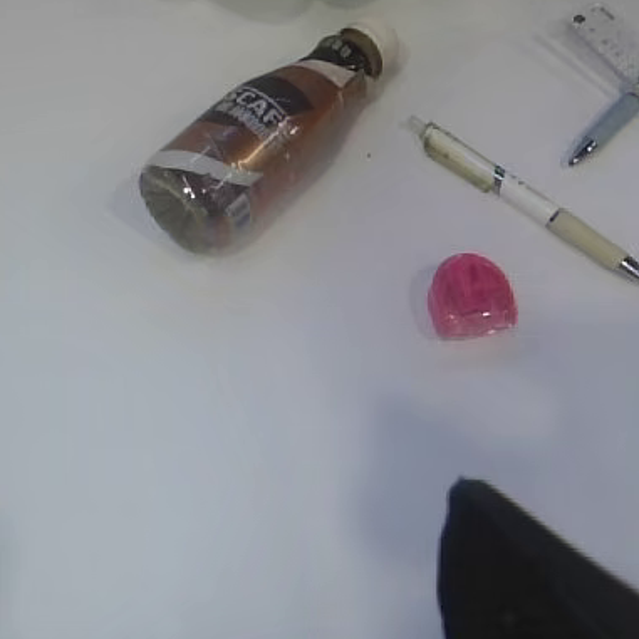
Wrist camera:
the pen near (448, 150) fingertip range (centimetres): 38
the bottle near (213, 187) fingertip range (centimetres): 29
